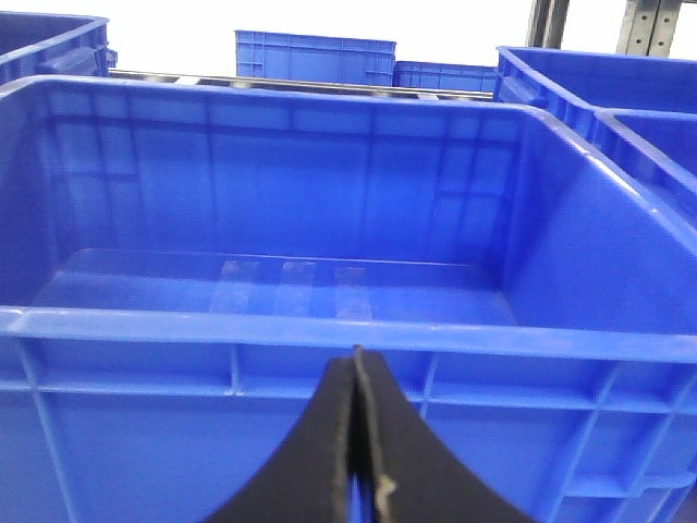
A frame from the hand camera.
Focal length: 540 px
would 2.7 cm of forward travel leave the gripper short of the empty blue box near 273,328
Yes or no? yes
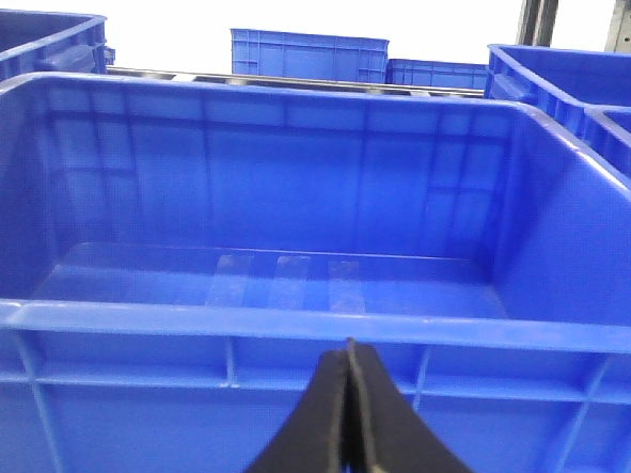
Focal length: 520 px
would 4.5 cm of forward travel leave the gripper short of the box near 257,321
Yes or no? yes
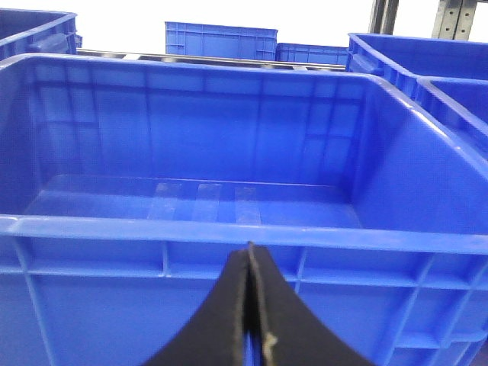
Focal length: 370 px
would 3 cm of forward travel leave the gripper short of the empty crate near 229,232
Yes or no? yes
